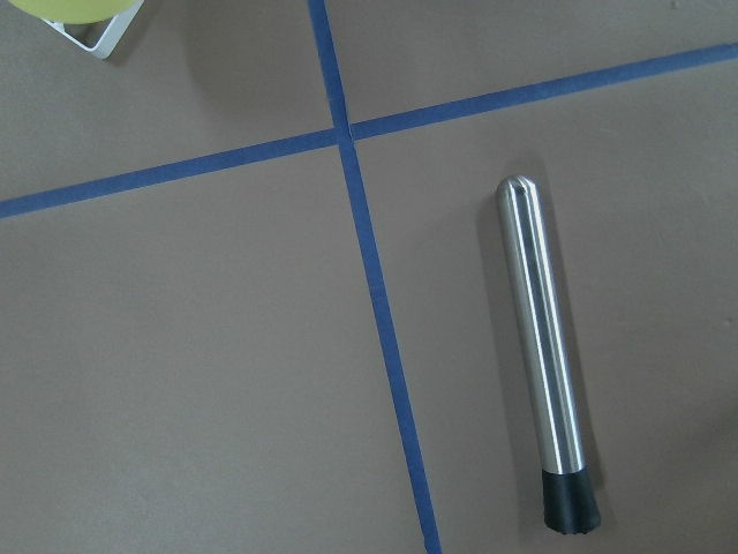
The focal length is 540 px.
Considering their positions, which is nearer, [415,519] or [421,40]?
[421,40]

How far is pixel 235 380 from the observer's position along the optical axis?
32.9cm

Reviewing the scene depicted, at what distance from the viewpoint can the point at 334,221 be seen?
321 millimetres

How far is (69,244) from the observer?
1.058 feet

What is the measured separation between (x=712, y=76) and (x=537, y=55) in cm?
10.4

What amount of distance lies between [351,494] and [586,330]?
0.177 meters

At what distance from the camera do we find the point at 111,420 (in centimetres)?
33.1

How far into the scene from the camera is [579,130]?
317 millimetres

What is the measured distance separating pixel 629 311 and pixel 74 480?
0.358 m

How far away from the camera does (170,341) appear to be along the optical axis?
327 mm

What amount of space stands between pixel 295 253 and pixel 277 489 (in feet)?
0.485

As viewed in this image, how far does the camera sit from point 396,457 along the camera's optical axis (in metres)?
0.332

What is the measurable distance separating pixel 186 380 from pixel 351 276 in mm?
120

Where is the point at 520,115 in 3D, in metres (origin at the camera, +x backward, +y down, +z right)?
(-0.317, -0.097, 0.089)

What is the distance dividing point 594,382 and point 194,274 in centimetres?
25.3

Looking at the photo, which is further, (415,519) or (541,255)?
(415,519)

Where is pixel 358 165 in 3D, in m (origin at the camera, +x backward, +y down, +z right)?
(-0.319, -0.068, -0.007)

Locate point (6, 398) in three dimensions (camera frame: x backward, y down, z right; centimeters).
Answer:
(-33.0, 7.3, -22.4)

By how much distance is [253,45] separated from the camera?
1.029ft

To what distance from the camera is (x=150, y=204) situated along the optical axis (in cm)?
32.1

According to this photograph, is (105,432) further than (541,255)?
Yes
